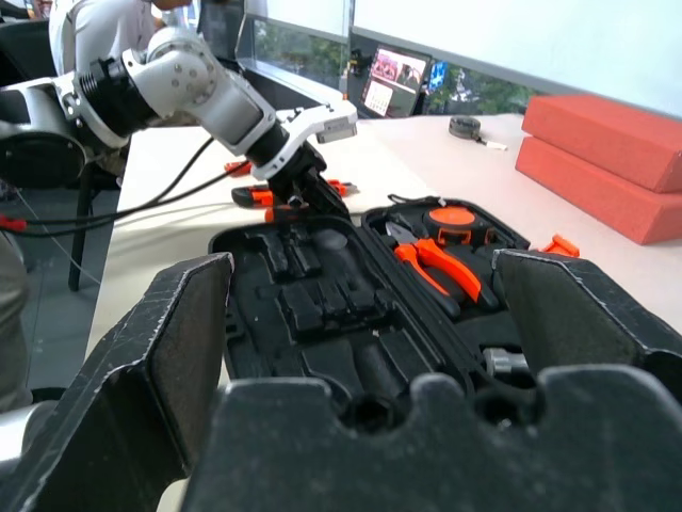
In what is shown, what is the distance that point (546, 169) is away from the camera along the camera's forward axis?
608 mm

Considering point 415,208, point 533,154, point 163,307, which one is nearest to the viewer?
point 163,307

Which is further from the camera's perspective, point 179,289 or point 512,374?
point 512,374

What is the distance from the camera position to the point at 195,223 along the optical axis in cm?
45.0

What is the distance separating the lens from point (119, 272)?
0.367 meters

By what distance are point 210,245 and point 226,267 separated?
279 mm

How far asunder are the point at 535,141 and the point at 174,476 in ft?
2.211

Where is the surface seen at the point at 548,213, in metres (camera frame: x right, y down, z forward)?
(0.280, -0.056, 0.550)

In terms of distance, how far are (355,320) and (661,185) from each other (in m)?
0.409

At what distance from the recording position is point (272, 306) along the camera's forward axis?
0.327 m

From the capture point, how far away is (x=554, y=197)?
0.595 m

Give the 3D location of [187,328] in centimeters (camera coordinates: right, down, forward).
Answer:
(-2.5, 1.2, 7.0)

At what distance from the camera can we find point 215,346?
0.278 ft

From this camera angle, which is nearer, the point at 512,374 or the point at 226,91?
the point at 512,374

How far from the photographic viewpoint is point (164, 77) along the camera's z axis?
12.78 inches

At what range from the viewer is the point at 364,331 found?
310mm

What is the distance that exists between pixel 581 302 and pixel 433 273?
0.298 metres

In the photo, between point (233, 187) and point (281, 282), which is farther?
point (233, 187)

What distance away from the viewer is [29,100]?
31.0cm

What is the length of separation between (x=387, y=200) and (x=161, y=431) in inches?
19.52

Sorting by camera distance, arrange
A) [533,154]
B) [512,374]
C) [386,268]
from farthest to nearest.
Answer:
[533,154] > [386,268] > [512,374]

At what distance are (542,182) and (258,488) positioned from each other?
2.203 feet

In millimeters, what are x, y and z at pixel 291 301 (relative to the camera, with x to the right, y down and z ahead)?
(-34, 35, 317)
